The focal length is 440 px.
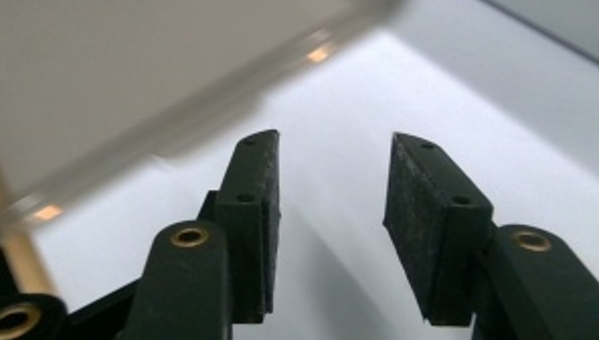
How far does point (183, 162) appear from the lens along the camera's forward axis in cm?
15.8

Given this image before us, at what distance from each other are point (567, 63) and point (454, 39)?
43 mm

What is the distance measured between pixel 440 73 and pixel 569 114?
0.047m

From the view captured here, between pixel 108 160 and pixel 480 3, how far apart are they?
0.550ft

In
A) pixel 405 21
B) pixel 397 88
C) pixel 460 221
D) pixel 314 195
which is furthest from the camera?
pixel 405 21

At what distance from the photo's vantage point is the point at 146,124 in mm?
168

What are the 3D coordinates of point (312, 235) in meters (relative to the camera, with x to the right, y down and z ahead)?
(0.004, 0.020, 0.138)

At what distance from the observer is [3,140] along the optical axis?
0.563ft

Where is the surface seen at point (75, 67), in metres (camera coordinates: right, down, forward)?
(-0.098, -0.045, 0.190)

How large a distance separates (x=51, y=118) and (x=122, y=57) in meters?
0.039

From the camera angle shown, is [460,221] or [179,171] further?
[179,171]

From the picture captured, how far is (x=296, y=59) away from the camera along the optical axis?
17.8 cm

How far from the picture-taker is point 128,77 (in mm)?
182

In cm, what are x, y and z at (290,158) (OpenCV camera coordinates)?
(-0.3, -0.4, 15.4)

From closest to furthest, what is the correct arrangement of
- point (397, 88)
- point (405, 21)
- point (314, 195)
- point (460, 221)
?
point (460, 221) → point (314, 195) → point (397, 88) → point (405, 21)

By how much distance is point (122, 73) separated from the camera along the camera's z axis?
184mm

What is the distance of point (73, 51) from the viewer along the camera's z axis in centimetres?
19.6

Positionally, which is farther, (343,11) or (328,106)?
(343,11)

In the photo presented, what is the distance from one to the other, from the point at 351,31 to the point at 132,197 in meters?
0.110

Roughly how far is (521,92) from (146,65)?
0.491ft

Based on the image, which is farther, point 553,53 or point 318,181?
point 553,53

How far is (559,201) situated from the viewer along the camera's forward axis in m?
0.136

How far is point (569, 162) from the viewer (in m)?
0.143
